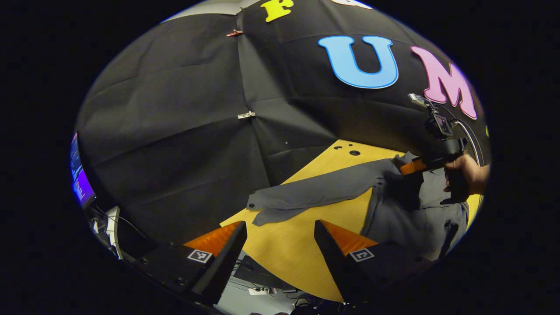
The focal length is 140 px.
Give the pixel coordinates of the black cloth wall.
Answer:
[175, 131]

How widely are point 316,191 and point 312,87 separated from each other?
1.874 ft

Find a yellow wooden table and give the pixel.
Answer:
(297,245)

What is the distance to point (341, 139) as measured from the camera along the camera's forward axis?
739 mm

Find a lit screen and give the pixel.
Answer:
(80, 177)

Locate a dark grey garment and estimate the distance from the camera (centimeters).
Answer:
(393,205), 28.2 centimeters

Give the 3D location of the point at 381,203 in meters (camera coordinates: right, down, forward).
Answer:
(0.296, 0.140, 0.310)

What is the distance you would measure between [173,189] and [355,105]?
1.008 m

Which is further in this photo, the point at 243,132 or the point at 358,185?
the point at 243,132

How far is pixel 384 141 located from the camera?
0.544 m

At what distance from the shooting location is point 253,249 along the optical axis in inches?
10.58

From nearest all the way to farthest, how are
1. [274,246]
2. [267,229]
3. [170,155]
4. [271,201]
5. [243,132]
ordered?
1. [274,246]
2. [267,229]
3. [271,201]
4. [170,155]
5. [243,132]

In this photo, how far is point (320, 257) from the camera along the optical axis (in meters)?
0.222

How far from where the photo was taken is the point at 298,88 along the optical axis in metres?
0.665

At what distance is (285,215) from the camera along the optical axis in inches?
14.04

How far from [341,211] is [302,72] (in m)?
0.716

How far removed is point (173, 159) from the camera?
0.538 metres

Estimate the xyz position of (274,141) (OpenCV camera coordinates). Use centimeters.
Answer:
(-2.6, -13.1, 82.2)

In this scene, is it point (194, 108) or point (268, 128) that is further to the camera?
point (268, 128)

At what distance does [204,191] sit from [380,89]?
101.3 centimetres

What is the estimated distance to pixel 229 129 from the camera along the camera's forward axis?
692mm
